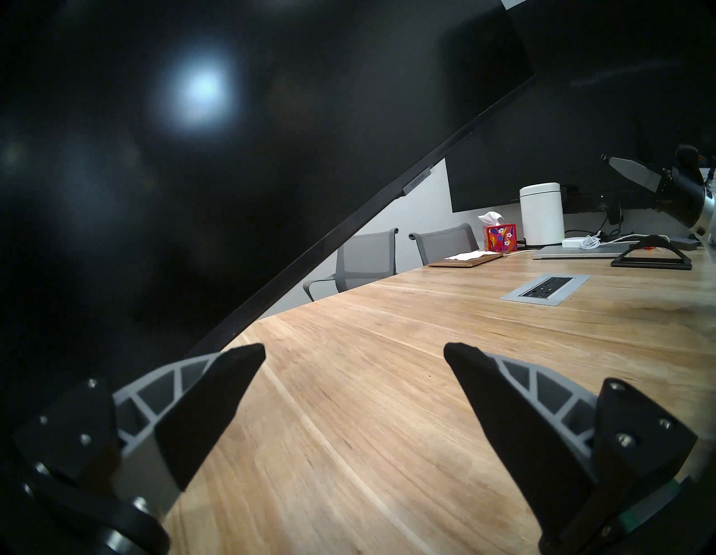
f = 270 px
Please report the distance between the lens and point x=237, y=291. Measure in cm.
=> 17.1
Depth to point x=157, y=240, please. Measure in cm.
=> 14.6
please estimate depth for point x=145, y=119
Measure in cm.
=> 13.8
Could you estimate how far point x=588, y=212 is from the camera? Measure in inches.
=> 42.2
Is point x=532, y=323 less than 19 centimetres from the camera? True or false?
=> False.
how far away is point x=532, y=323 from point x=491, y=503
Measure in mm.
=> 340
